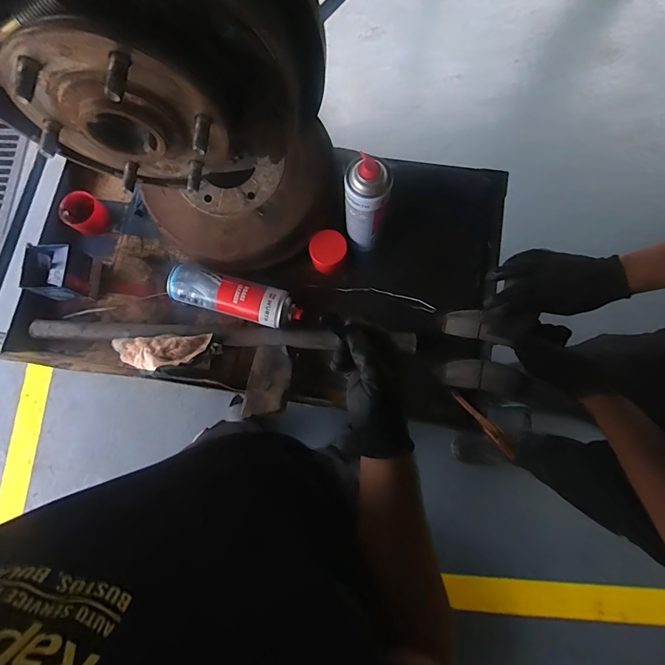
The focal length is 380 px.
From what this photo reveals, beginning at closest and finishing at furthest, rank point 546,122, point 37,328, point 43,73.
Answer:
point 43,73
point 37,328
point 546,122

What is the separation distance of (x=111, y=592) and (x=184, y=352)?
1.378ft

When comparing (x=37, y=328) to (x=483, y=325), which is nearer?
(x=483, y=325)

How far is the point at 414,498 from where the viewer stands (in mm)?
436

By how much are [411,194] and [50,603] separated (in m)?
0.72

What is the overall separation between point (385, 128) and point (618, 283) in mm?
1510

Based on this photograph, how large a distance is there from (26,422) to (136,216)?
1.27m

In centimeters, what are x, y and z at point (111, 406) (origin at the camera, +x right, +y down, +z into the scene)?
(-85.5, 28.4, 151.2)

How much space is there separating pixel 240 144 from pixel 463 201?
432 millimetres

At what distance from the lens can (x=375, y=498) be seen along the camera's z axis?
45.0 centimetres

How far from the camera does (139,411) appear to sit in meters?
1.50

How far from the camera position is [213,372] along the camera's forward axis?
0.66 metres

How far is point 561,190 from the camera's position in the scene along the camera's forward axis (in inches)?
56.01

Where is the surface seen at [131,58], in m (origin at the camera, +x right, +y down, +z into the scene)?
(-0.147, -0.200, 0.278)

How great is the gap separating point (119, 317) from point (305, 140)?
0.45 metres

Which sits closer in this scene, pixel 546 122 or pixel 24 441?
pixel 24 441

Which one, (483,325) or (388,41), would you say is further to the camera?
(388,41)

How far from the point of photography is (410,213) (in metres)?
0.73

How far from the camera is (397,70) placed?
5.912ft

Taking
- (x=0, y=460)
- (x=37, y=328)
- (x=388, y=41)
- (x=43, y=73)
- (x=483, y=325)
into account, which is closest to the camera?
(x=43, y=73)

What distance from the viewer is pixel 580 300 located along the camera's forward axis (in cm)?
54.7

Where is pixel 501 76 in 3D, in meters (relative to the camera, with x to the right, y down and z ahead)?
(0.802, -1.213, 1.758)

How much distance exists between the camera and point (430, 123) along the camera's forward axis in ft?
5.62
